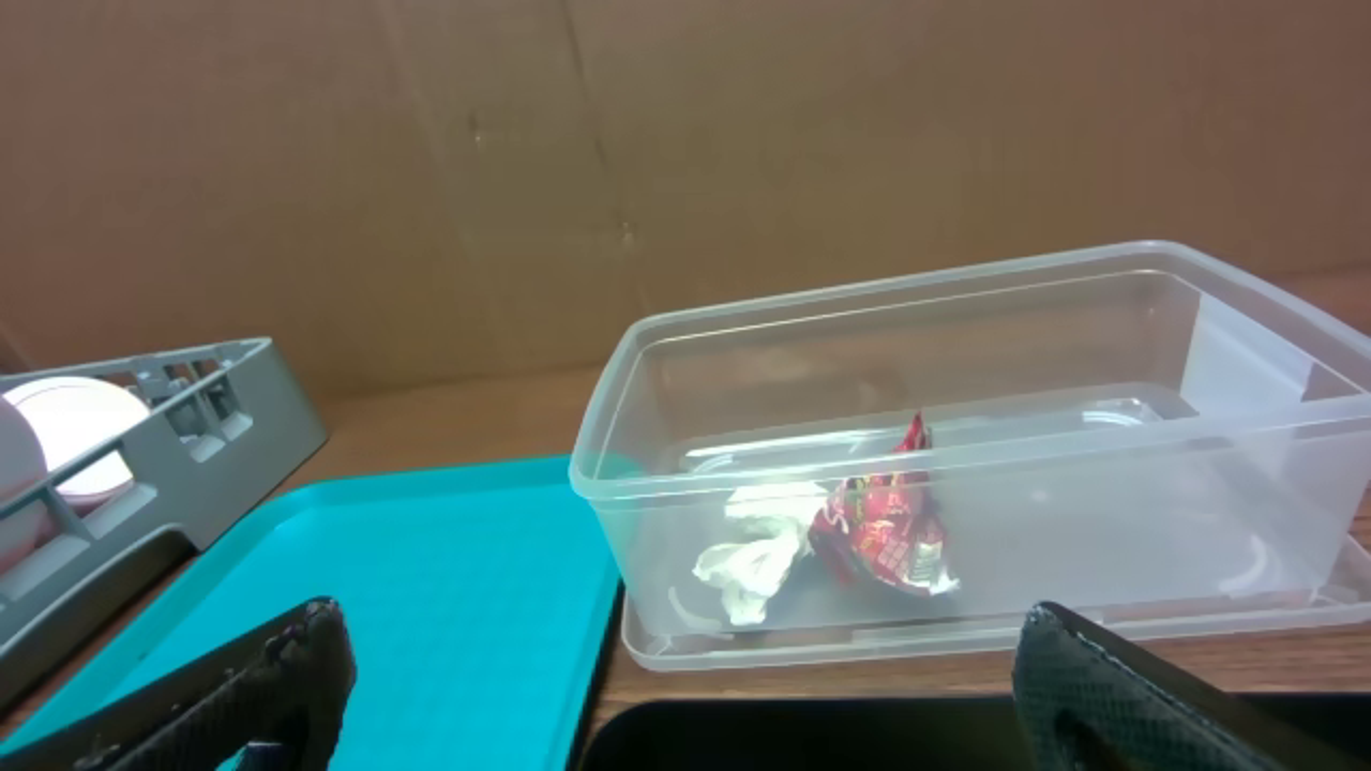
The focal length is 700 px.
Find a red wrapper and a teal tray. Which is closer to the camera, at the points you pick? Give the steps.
Red wrapper: at (879, 534), depth ≈ 28.1 cm
Teal tray: at (459, 557), depth ≈ 42.9 cm
Compare the depths: 28.1 < 42.9
Closer: red wrapper
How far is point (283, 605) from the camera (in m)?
0.42
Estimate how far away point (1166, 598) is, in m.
0.29
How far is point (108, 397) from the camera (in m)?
0.49
